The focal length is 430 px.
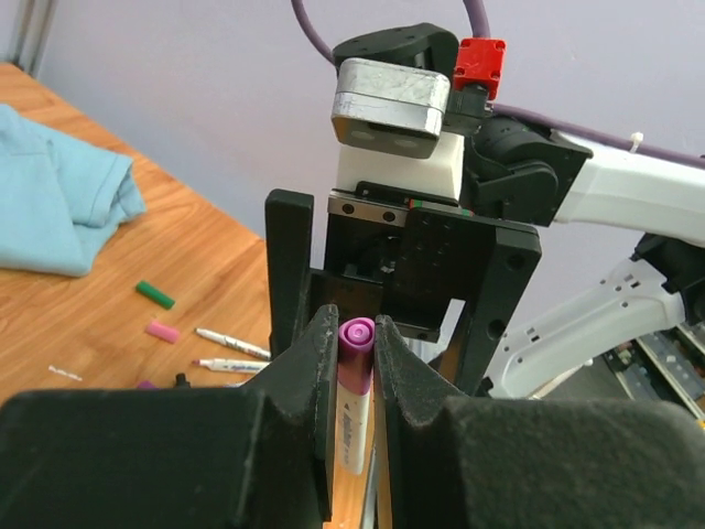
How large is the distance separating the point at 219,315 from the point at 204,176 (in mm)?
317

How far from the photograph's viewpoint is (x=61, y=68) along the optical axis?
685mm

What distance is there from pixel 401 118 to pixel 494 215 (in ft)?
0.460

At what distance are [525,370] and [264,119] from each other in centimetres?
52.1

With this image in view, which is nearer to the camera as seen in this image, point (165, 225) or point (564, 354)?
point (564, 354)

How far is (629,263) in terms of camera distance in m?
0.421

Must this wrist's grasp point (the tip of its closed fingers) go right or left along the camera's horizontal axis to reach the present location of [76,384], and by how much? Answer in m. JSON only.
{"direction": "left", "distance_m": 0.230}

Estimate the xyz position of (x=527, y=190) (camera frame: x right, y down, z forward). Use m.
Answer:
(0.103, -0.048, 0.263)

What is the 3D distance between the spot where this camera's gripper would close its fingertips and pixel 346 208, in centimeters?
7.6

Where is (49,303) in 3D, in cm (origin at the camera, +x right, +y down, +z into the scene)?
(-28.1, 3.2, 38.5)

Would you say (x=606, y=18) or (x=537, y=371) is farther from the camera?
(x=606, y=18)

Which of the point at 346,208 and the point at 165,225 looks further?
the point at 165,225

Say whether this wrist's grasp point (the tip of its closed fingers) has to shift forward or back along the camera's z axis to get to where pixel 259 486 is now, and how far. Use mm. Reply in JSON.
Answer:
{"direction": "back", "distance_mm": 109}

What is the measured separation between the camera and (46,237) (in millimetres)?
404

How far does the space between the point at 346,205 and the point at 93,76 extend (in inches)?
27.30

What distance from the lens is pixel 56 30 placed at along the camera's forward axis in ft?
2.170

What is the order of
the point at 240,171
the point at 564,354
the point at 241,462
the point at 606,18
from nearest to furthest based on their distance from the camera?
the point at 241,462 < the point at 564,354 < the point at 606,18 < the point at 240,171

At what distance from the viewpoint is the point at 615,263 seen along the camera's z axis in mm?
688

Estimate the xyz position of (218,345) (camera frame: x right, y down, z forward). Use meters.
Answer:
(-0.154, 0.084, 0.470)

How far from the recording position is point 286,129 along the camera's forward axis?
67.3 centimetres

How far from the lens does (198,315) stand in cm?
48.5

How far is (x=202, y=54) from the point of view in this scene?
64.6cm

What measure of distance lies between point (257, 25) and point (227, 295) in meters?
0.395

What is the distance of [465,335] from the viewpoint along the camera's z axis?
0.201m

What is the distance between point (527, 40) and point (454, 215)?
20.36 inches

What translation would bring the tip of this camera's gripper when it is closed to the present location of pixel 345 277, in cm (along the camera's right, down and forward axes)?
(-0.7, -1.4, 7.6)

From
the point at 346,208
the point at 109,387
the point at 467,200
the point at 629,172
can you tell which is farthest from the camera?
the point at 109,387
